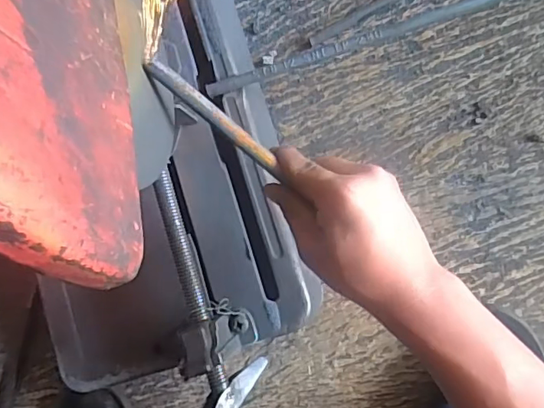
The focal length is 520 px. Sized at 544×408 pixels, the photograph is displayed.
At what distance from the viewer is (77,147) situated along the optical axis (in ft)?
0.59

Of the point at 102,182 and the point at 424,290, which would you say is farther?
the point at 424,290

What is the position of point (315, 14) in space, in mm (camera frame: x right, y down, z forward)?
(47, -203, 543)

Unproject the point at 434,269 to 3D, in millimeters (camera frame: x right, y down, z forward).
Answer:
(101, 41, 320)

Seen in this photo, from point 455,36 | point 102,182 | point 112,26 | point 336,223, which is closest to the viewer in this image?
point 102,182

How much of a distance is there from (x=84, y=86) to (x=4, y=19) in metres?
0.04

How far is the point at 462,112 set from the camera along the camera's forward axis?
0.52 meters

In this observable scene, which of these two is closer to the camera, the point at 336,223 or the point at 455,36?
the point at 336,223

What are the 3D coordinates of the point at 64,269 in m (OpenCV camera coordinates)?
(-0.068, 0.022, 0.174)

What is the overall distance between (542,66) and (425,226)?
0.20 meters

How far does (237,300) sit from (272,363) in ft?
0.35

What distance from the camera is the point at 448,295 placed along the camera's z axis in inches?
12.13

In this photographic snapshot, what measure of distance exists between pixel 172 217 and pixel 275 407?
0.772ft

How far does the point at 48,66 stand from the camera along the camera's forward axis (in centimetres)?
17.3

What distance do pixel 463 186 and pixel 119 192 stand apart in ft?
1.33

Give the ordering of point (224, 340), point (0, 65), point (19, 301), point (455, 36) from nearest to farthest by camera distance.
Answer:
point (0, 65) → point (224, 340) → point (455, 36) → point (19, 301)

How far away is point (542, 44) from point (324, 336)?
370mm

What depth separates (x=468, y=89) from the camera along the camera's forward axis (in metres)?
0.52

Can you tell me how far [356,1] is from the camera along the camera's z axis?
53.3 centimetres

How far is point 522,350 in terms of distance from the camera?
0.990 ft

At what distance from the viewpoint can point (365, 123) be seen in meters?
0.53

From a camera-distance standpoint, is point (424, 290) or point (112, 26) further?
point (424, 290)

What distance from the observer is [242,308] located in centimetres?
47.6
